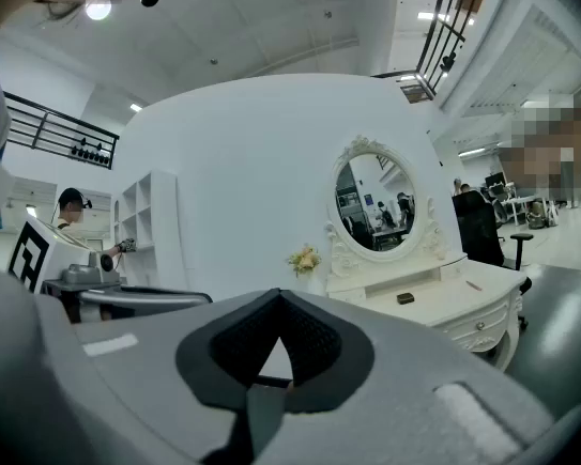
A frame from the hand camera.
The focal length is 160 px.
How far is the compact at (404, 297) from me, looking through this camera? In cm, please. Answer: ~61.4 cm.
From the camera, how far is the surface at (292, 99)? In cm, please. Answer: ~94.0 cm.
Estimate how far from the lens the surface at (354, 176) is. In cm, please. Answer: ~87.2 cm.
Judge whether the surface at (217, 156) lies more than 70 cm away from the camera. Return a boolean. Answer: True
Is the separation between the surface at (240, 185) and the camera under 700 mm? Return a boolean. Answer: False
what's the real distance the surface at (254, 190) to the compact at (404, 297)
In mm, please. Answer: ~1027 mm.
